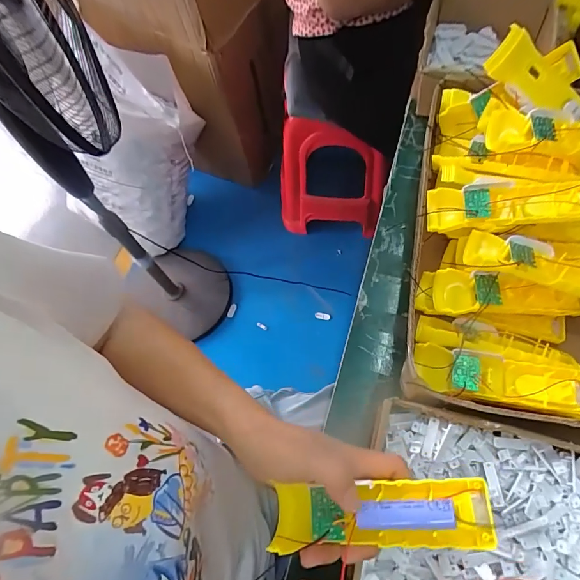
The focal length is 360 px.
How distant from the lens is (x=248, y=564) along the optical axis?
15.38 inches

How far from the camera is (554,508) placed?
0.901ft

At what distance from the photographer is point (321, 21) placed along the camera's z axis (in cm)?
75.7

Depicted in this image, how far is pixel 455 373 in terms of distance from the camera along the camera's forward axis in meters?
0.330

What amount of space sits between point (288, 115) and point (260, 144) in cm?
42.8

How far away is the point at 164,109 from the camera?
3.275 feet

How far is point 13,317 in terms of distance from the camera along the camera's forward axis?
21.1cm

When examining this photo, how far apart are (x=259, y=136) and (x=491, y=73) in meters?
1.070

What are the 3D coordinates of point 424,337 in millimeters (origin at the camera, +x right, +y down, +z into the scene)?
(142, 51, 356)

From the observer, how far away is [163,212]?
129.2 cm

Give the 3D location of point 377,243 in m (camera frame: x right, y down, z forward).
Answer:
(0.121, -0.060, 0.475)

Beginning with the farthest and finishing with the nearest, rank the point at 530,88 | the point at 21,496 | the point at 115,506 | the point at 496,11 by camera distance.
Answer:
the point at 496,11, the point at 530,88, the point at 115,506, the point at 21,496

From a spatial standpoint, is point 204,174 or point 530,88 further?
point 204,174

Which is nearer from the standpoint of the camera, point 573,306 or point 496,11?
point 573,306

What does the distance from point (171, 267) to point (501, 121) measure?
1.129 meters

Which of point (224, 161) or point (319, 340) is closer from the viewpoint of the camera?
point (319, 340)

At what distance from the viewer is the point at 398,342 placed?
0.410 m

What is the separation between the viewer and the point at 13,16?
0.501 m

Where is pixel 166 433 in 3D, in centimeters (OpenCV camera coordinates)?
(-8.2, 9.9, 25.3)

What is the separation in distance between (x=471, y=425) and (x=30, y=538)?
318mm

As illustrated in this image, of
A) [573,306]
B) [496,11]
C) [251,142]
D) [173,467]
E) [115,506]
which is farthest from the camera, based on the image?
[251,142]

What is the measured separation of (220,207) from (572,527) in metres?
1.457

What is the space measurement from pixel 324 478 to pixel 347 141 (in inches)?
37.59
